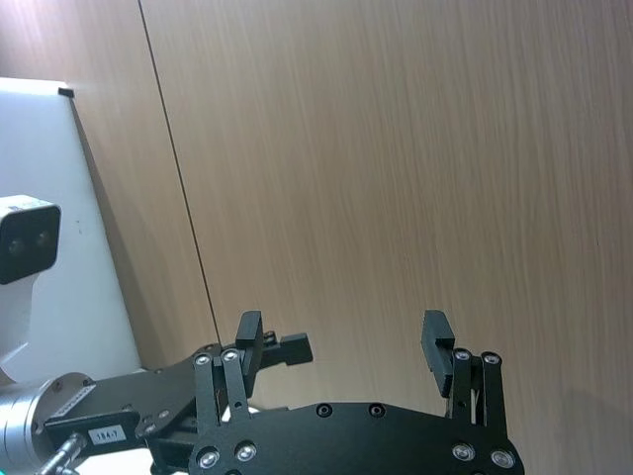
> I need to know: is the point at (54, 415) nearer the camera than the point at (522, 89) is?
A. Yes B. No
A.
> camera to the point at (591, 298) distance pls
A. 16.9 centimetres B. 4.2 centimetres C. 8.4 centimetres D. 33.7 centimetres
D.
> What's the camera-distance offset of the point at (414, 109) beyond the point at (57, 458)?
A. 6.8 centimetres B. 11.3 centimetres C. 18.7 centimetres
C.
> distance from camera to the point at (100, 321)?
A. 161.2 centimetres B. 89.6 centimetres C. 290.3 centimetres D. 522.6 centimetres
B.
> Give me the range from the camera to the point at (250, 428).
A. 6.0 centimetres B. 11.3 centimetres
B.
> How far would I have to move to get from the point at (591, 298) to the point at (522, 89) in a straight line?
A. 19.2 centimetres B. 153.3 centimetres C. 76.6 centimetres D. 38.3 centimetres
A.
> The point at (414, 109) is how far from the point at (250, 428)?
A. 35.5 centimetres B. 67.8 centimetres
A.
